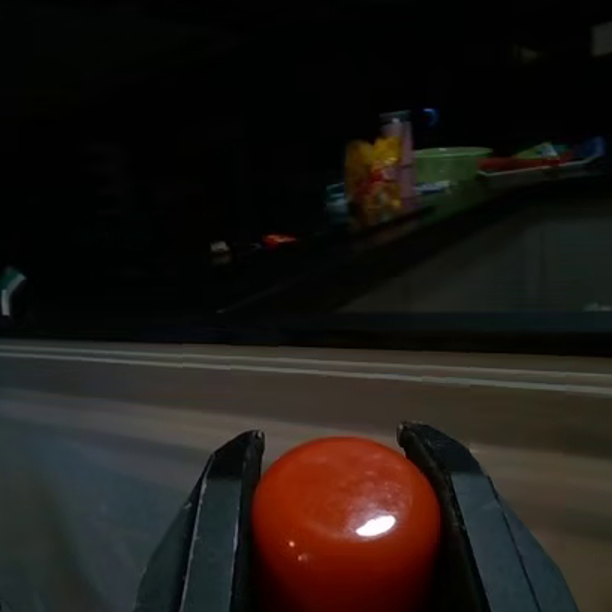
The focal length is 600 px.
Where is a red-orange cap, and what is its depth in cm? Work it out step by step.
Position in the image: (346, 522)
Endpoints: (256, 562), (433, 562)
Size in the image = 433 - 256 = 177 px
Real size ≈ 2.2 cm
Distance from the camera = focal length * real size / size in the image = 600 * 2.2 / 177 = 7.5 cm
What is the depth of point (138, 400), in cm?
31.8
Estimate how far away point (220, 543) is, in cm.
7.3
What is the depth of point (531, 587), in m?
0.07
